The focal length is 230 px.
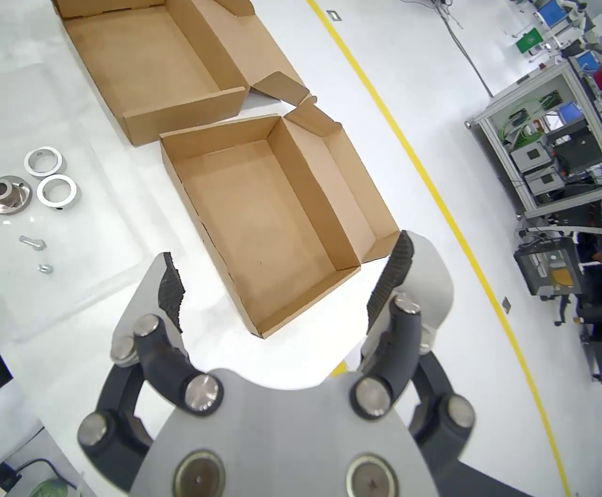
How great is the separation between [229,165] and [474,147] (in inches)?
113.17

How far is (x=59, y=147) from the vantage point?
12.66 inches

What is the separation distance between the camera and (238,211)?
406mm

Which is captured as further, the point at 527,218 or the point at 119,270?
the point at 527,218

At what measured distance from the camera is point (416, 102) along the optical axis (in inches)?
78.77

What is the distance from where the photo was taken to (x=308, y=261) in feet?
1.430

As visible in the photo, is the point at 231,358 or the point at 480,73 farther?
the point at 480,73

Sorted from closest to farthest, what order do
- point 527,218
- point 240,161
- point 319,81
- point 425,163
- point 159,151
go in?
point 159,151 < point 240,161 < point 319,81 < point 425,163 < point 527,218

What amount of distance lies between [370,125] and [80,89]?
1.752 m

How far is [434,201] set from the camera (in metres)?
1.770

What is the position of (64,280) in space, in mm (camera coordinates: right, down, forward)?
(-305, 53, 293)

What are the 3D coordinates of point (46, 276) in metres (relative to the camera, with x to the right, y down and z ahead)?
(-0.325, 0.046, 0.285)

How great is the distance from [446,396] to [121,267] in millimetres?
390

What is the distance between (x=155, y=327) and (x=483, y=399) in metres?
2.387

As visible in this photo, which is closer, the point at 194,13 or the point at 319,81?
the point at 194,13

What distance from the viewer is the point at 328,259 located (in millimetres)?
456

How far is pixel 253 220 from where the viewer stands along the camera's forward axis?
0.413 meters

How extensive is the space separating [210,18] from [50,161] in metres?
0.400

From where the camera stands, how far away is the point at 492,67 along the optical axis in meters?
2.981

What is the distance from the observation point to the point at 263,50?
1.907ft

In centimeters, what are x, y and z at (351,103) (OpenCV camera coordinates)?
(46.6, -104.1, 165.9)

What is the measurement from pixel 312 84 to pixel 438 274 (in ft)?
6.074

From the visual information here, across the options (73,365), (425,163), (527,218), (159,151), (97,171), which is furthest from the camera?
(527,218)
